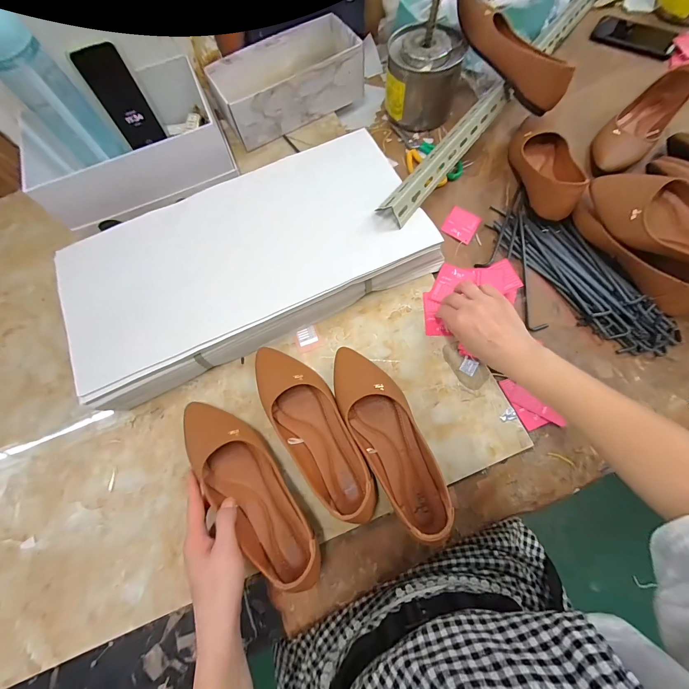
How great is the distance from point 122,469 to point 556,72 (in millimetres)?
905

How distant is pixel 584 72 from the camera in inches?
25.98

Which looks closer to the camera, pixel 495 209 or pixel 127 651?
pixel 127 651

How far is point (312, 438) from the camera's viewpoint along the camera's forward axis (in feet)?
1.391

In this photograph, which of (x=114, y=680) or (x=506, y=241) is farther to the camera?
(x=506, y=241)

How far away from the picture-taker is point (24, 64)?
454 mm

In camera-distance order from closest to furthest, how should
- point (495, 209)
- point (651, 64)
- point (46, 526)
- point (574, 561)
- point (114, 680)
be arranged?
point (114, 680), point (46, 526), point (495, 209), point (651, 64), point (574, 561)

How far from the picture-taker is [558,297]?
0.494 m

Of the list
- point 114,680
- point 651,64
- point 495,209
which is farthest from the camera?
point 651,64

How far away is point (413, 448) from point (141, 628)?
0.399 m

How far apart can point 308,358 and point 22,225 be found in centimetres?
62.4

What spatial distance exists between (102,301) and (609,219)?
77.8 centimetres

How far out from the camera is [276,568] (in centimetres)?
36.3

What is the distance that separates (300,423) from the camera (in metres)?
0.432

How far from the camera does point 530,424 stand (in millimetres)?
429

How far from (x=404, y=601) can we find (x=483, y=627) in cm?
14.8

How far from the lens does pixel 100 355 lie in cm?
44.7

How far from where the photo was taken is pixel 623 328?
18.29 inches

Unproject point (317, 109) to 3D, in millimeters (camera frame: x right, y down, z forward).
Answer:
(-55, -471, 627)

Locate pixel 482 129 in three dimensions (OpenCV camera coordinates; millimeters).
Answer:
(239, -371, 540)

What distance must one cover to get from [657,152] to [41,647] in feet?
3.905

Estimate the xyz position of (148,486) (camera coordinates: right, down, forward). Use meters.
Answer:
(-0.268, 0.193, 0.428)

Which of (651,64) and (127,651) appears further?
(651,64)
